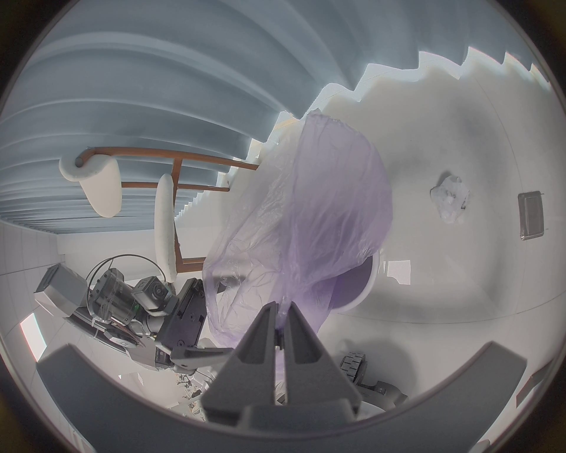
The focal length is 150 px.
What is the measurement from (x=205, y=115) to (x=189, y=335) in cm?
59.8

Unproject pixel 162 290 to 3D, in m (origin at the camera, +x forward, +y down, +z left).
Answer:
(0.147, 0.077, 0.144)

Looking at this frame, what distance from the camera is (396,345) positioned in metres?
0.341

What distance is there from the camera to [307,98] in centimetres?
44.8

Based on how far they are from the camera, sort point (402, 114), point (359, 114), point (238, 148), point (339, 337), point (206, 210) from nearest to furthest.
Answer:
point (402, 114)
point (359, 114)
point (339, 337)
point (238, 148)
point (206, 210)

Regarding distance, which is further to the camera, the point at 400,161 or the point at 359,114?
the point at 359,114

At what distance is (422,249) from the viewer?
31.6 centimetres

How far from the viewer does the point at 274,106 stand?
0.522 m

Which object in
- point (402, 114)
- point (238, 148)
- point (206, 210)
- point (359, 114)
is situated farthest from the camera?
point (206, 210)

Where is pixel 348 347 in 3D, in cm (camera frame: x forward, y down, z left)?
(45.4, 45.3, -24.8)

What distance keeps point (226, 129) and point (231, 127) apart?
12.6 centimetres

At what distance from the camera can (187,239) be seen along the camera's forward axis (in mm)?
1653

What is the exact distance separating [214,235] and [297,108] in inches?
39.50

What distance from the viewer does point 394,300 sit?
1.189 ft

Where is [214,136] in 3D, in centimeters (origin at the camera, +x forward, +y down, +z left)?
(58.6, -40.2, 30.1)

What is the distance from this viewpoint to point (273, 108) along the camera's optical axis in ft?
1.781

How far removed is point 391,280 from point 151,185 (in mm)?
1051

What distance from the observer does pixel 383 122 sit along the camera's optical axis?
355mm

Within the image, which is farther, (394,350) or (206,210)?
(206,210)

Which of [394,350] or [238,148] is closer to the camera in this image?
[394,350]

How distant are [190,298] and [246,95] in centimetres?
64.4

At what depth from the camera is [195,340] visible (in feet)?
0.476

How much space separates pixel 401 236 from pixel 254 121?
0.661 metres
